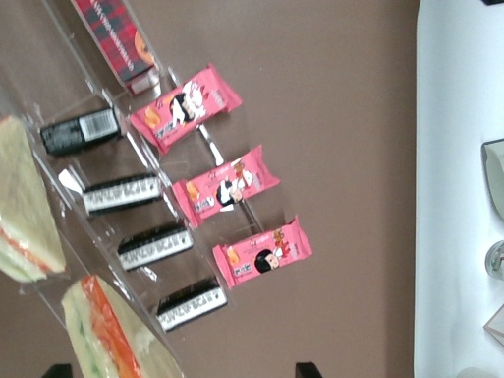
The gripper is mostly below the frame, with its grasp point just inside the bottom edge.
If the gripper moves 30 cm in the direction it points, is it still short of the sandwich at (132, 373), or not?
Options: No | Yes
No
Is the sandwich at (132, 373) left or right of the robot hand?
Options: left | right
left
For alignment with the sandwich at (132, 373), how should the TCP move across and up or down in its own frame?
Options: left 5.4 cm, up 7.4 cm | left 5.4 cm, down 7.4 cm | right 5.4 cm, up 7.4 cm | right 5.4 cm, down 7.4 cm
left 5.4 cm, down 7.4 cm
